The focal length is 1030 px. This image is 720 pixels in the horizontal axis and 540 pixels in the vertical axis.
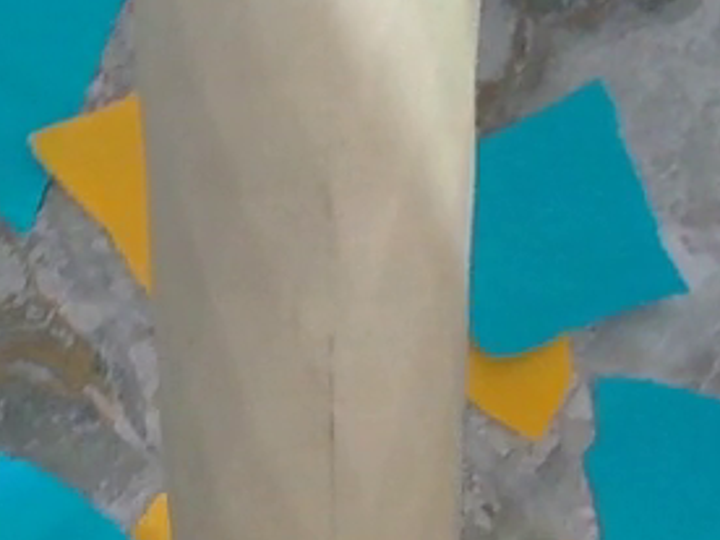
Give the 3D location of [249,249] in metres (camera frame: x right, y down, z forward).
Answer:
(-0.007, -0.001, 0.061)

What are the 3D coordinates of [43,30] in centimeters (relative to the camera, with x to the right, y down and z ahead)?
(-7.7, -5.8, 25.3)

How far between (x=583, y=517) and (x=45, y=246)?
0.135 metres

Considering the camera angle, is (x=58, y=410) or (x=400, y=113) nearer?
(x=400, y=113)

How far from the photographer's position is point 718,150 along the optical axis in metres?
0.267

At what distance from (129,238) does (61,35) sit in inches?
2.24

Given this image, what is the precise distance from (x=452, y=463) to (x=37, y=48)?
0.210 m

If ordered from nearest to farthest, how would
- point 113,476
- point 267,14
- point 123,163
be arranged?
point 267,14 → point 113,476 → point 123,163

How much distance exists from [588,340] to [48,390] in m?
0.123

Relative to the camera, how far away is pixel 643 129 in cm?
26.6

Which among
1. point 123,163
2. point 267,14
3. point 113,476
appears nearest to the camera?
point 267,14

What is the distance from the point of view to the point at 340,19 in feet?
0.193

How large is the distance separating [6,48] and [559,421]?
158mm

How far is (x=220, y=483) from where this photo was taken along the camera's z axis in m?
0.064

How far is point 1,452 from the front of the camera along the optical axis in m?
0.210

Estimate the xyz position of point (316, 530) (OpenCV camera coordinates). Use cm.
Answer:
(-0.3, 1.6, 6.3)

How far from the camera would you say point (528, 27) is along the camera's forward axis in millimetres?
274

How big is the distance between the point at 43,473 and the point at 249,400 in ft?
0.533

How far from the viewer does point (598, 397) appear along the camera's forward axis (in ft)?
0.771

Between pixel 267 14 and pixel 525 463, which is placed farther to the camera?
pixel 525 463

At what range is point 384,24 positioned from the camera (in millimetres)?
60

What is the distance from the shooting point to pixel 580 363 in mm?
238
